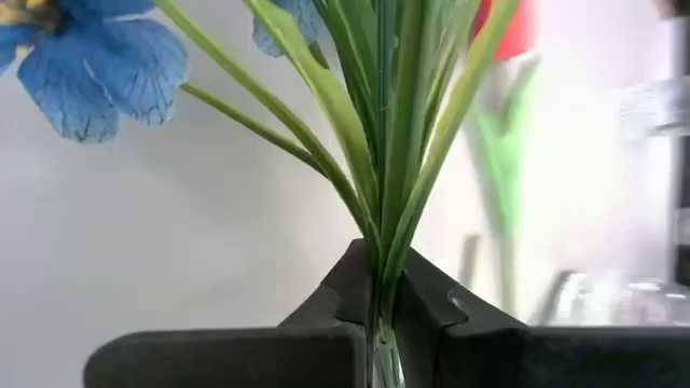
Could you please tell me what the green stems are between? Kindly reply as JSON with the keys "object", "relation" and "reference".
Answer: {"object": "green stems", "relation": "between", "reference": "dark gripper fingers"}
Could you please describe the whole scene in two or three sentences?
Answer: A dark gripper is holding a bunch of green stems and leaves together, with blue flowers near the top of the view. Behind it is a pale, whitish surface with a blurry red flower on a green stem. Some blurry clear or shiny items can be seen towards the right side.
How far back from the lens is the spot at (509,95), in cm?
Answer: about 25.4 centimetres
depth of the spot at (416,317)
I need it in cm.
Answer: about 6.9 centimetres
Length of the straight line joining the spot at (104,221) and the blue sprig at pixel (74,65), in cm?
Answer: about 4.5 centimetres
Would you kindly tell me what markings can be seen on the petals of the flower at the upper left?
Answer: The petals have thin, dark, vein-like lines on them.
